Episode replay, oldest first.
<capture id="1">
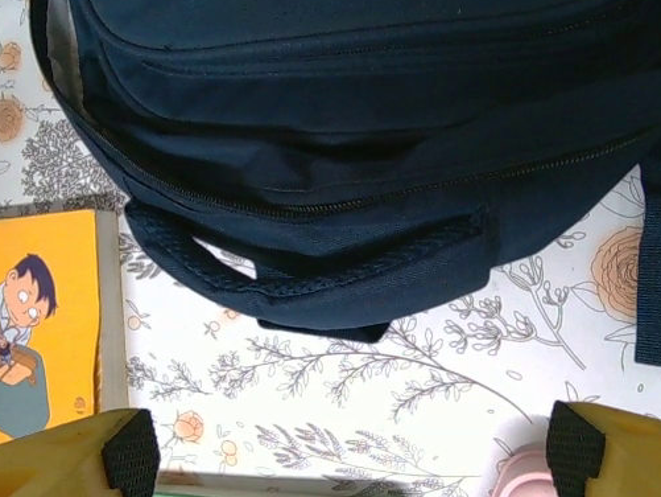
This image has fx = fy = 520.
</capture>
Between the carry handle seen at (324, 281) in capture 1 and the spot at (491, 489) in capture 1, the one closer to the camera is the carry handle seen at (324, 281) in capture 1.
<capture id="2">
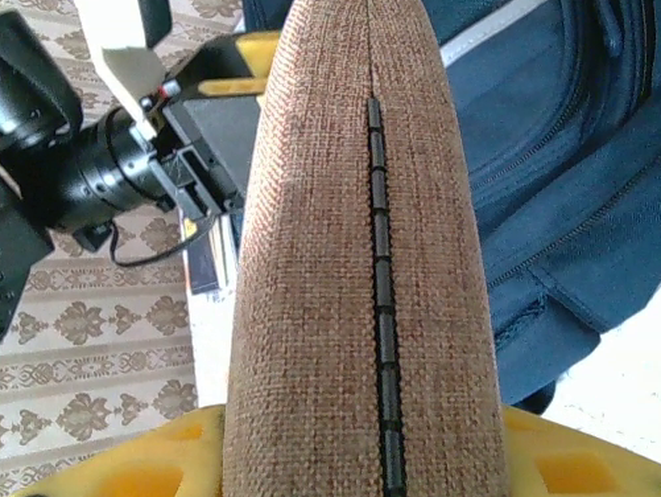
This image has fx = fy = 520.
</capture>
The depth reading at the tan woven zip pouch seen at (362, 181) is 2.7 inches.
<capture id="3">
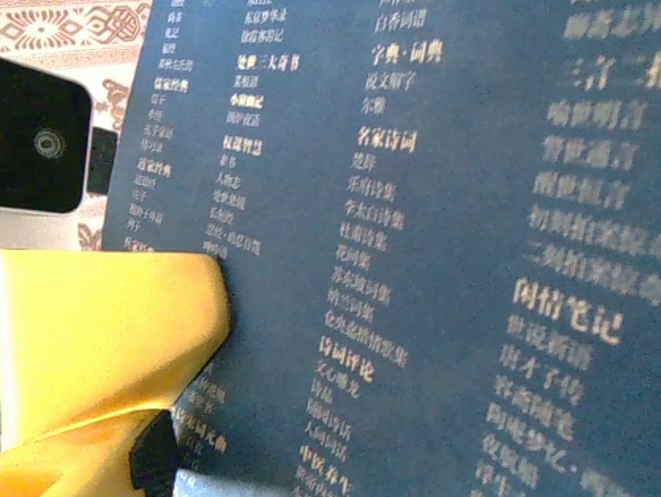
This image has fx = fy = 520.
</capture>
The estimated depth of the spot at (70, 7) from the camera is 17.9 inches.
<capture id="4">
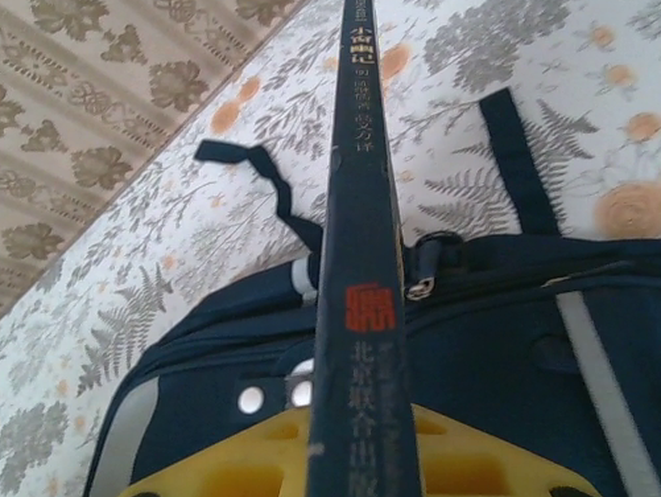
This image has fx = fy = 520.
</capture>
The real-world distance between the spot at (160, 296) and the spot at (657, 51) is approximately 18.1 inches.
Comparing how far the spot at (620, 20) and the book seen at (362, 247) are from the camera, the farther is the spot at (620, 20).
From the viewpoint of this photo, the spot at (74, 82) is 21.5 inches away.
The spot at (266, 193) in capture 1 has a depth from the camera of 7.3 inches.
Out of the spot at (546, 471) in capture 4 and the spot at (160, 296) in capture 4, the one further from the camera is the spot at (160, 296) in capture 4.
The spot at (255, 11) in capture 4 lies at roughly 22.2 inches from the camera.
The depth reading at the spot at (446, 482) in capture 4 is 2.8 inches.
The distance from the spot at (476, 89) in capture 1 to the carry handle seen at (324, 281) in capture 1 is 3.4 inches.
